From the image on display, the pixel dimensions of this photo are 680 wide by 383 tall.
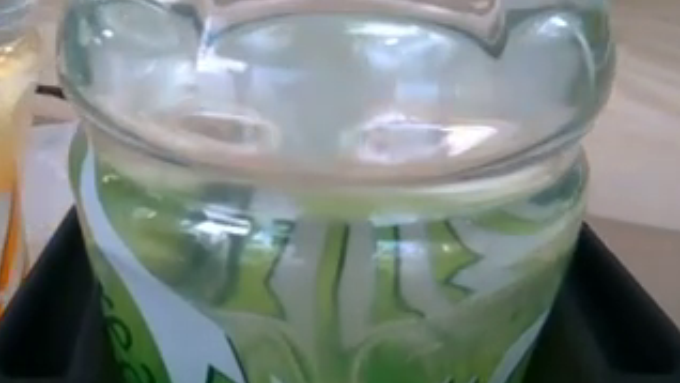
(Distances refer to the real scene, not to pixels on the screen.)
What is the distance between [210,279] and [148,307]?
10mm

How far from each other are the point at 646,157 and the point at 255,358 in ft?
1.256

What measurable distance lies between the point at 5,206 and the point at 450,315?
91 millimetres

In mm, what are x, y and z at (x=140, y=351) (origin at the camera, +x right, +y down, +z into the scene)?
(-25, 20, 85)

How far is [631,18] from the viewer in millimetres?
389

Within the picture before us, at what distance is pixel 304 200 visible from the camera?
0.072 m

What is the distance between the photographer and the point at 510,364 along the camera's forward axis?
9.1 centimetres

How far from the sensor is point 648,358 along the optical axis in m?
0.087

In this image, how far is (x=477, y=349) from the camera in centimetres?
8.5

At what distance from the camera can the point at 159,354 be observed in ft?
0.273

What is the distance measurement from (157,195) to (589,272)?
2.36 inches

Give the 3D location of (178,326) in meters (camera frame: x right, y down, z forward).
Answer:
(-0.019, 0.016, 0.080)

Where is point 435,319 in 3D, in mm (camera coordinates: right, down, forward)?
(10, 14, 80)

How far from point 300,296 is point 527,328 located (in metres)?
0.031

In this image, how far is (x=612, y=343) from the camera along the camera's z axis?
0.092 meters

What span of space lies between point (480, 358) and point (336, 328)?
0.020m

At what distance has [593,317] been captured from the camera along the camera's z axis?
9.4 centimetres

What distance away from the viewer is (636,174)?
0.420 m
